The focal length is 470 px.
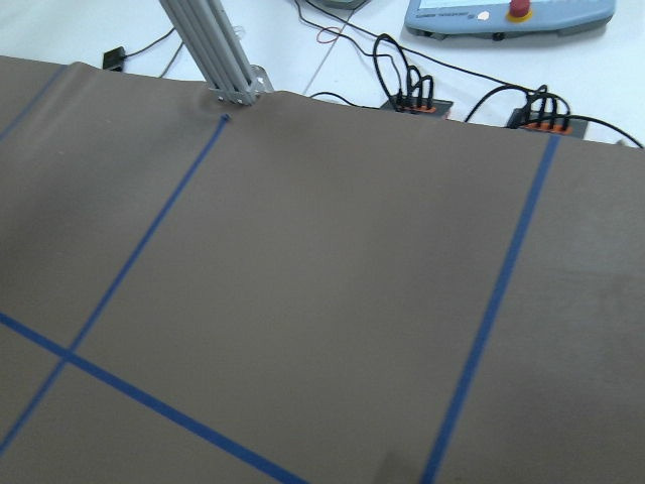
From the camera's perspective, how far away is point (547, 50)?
2.177 ft

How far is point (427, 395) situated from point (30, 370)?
430mm

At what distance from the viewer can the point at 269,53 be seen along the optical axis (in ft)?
2.730

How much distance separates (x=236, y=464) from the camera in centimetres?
40.8

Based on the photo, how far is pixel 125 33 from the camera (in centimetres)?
99.8

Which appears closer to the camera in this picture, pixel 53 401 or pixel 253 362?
pixel 253 362

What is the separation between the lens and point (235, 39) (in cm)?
56.5

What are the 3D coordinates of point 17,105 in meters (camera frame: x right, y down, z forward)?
(-0.520, -0.230, 0.789)

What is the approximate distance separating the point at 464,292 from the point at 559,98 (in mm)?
298

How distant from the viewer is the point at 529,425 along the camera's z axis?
1.202 ft

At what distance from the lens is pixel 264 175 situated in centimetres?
56.3

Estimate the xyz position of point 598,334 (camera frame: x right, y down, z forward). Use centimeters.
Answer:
(22.9, 7.8, 38.5)

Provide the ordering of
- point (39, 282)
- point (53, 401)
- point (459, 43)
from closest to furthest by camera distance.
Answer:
point (53, 401) < point (39, 282) < point (459, 43)

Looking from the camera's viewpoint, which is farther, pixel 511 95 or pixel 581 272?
pixel 511 95

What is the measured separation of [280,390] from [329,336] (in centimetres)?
6.7

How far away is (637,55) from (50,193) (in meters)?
0.826

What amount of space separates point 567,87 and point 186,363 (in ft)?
1.941

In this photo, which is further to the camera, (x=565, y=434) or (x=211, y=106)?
(x=211, y=106)

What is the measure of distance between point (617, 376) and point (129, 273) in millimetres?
498

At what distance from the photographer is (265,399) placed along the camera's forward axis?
0.430 metres

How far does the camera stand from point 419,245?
46.6 centimetres

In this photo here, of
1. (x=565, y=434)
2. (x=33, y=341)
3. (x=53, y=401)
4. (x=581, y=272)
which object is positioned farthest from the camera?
(x=33, y=341)

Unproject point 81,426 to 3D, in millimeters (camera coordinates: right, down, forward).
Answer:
(-243, 187, 465)
